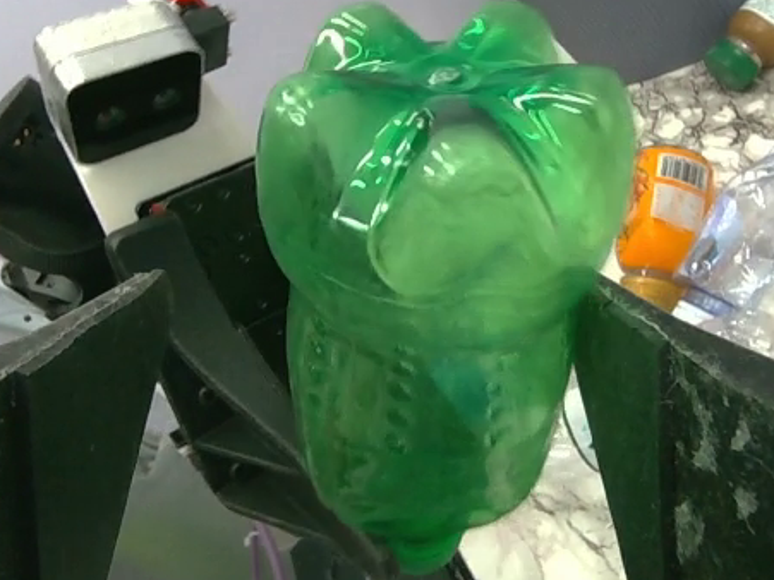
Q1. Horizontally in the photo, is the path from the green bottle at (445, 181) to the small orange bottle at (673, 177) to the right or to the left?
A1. right

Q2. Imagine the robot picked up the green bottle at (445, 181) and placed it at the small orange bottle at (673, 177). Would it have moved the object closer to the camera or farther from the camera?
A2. farther

